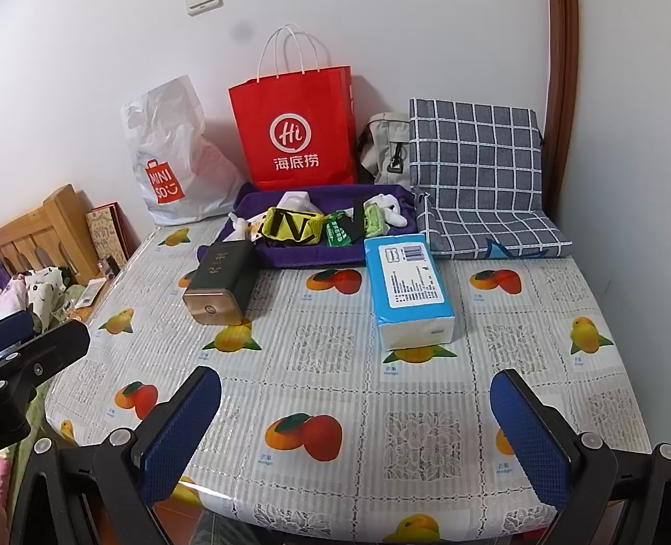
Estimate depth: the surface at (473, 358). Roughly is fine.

14 inches

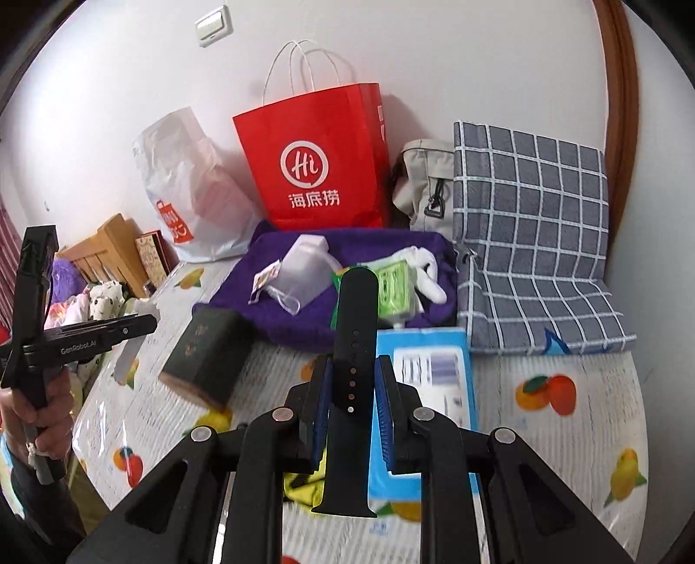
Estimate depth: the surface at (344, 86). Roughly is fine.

12 inches

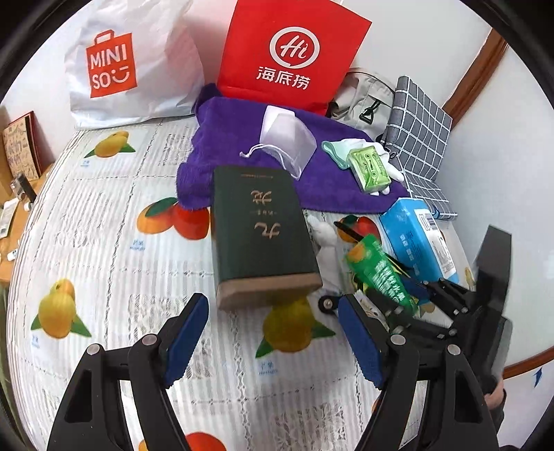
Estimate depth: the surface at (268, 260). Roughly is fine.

6 inches

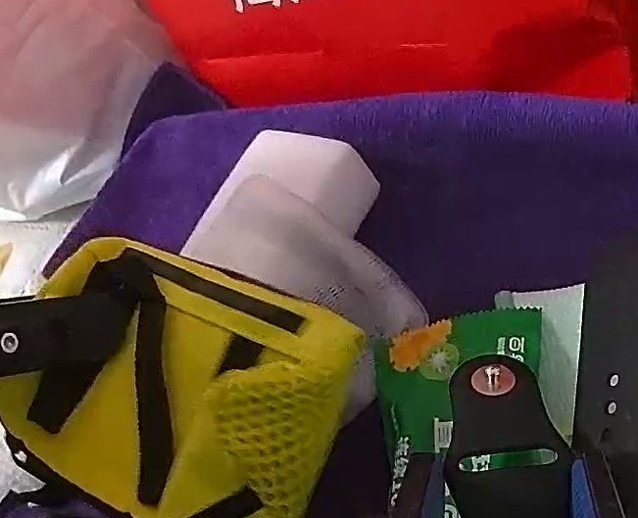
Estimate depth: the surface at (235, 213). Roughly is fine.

8 inches

